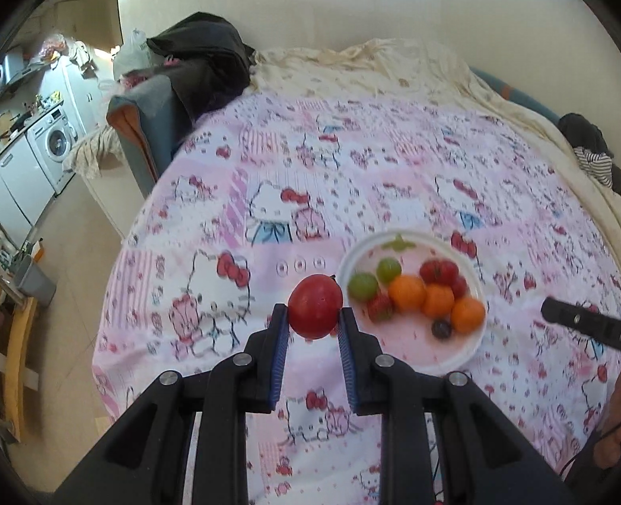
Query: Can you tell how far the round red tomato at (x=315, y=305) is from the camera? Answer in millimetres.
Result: about 116 mm
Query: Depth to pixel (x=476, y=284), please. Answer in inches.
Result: about 10.6 in
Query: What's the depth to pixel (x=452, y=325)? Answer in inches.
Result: about 9.5 in
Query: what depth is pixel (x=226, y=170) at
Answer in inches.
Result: about 14.7 in
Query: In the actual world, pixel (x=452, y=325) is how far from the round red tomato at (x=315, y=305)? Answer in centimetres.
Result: about 21.5 cm
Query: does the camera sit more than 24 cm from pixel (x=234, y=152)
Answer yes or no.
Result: yes
